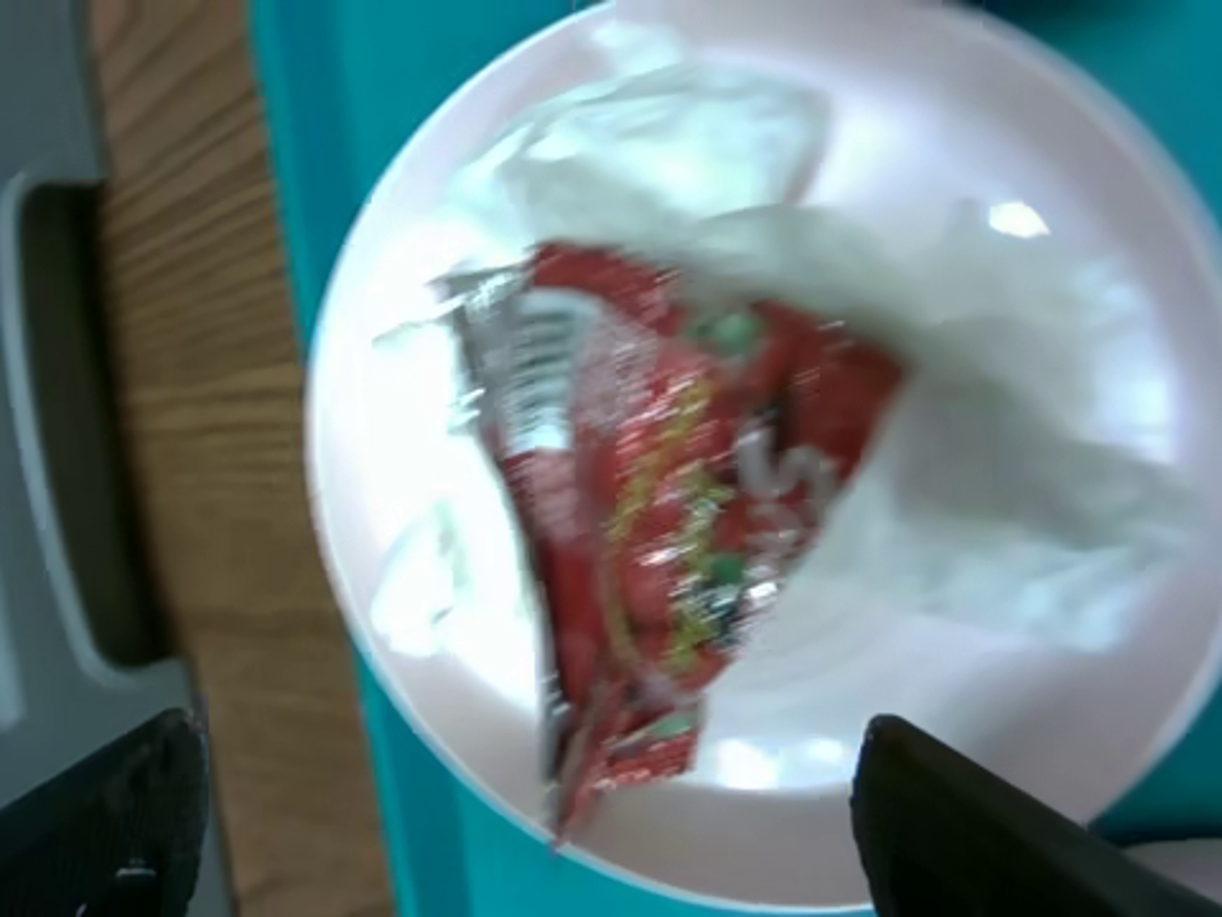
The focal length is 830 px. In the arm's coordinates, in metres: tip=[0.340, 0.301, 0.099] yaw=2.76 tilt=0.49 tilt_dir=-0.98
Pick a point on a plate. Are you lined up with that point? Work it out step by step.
Plate: pixel (1172, 304)
Where the gripper would land: (635, 634)
Offset right in the picture: about 0.077 m
Offset up in the picture: about 0.052 m
Picture right, in the arm's axes = (cos(yaw), sin(yaw)) = (cos(2.76), sin(2.76)) = (-0.928, 0.372)
Picture up, in the arm's axes = (-sin(yaw), cos(yaw)) = (-0.372, -0.928)
Move = offset right * picture right + offset up * picture up = 0.077 * (-0.928, 0.372) + 0.052 * (-0.372, -0.928) = (-0.091, -0.020) m
New position = tip + move = (0.340, 0.301) + (-0.091, -0.020) = (0.249, 0.281) m
Distance to move = sqrt((-0.091)^2 + (-0.020)^2) = 0.093 m
Lined up (within 0.02 m)? 0.093 >= 0.02, so no
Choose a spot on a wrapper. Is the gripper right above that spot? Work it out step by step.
Wrapper: pixel (663, 510)
Where the gripper would land: (635, 634)
Offset right in the picture: about 0.005 m
Offset up in the picture: about 0.022 m
Picture right, in the arm's axes = (cos(yaw), sin(yaw)) = (cos(2.76), sin(2.76)) = (-0.928, 0.372)
Picture up, in the arm's axes = (-sin(yaw), cos(yaw)) = (-0.372, -0.928)
Move = offset right * picture right + offset up * picture up = 0.005 * (-0.928, 0.372) + 0.022 * (-0.372, -0.928) = (-0.013, -0.019) m
New position = tip + move = (0.340, 0.301) + (-0.013, -0.019) = (0.327, 0.282) m
Distance to move = sqrt((-0.013)^2 + (-0.019)^2) = 0.023 m
Lined up (within 0.02 m)? 0.023 >= 0.02, so no
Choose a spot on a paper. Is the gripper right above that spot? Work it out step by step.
Paper: pixel (971, 436)
Where the gripper would land: (635, 634)
Offset right in the picture: about 0.049 m
Offset up in the picture: about 0.027 m
Picture right, in the arm's axes = (cos(yaw), sin(yaw)) = (cos(2.76), sin(2.76)) = (-0.928, 0.372)
Picture up, in the arm's axes = (-sin(yaw), cos(yaw)) = (-0.372, -0.928)
Move = offset right * picture right + offset up * picture up = 0.049 * (-0.928, 0.372) + 0.027 * (-0.372, -0.928) = (-0.056, -0.007) m
New position = tip + move = (0.340, 0.301) + (-0.056, -0.007) = (0.284, 0.294) m
Distance to move = sqrt((-0.056)^2 + (-0.007)^2) = 0.056 m
Lined up (within 0.02 m)? 0.056 >= 0.02, so no
